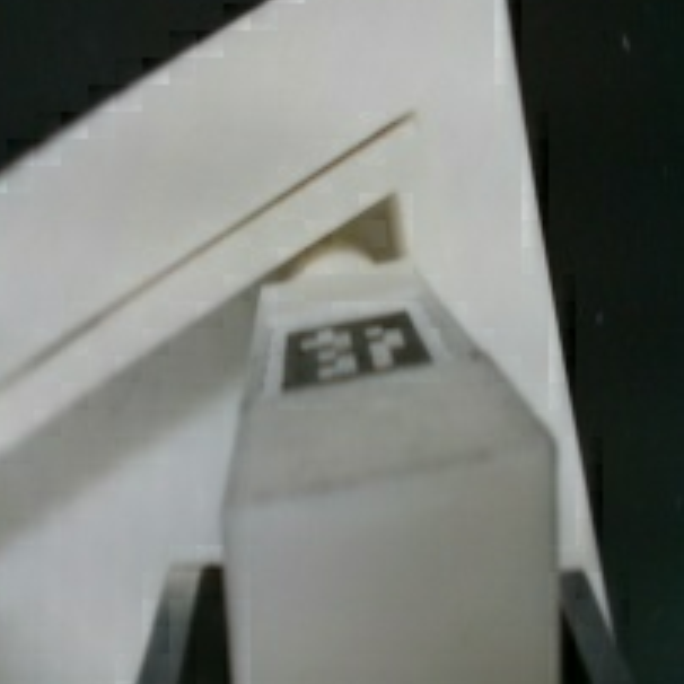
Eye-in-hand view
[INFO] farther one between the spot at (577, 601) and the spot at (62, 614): The spot at (62, 614)
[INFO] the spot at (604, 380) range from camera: 15 cm
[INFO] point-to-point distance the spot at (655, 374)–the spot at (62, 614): 17 cm
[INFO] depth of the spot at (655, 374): 15 cm
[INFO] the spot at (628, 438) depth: 15 cm
